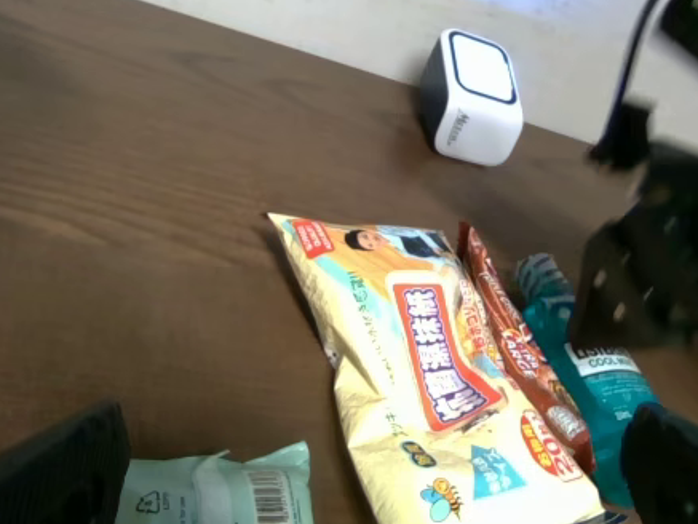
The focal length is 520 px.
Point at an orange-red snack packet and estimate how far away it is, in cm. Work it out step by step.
Position in the image: (526, 366)
Opposite edges: (458, 243), (589, 474)
Size in the image = sqrt((589 - 458)**2 + (474 - 243)**2) = 266 px
Real size ~ 15.8 cm
Distance = focal length * real size / size in the image = 520 * 15.8 / 266 = 30.9 cm
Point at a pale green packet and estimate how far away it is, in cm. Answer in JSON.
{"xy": [206, 496], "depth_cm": 19.3}
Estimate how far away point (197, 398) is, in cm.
24.6
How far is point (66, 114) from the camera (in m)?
0.358
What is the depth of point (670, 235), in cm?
25.4
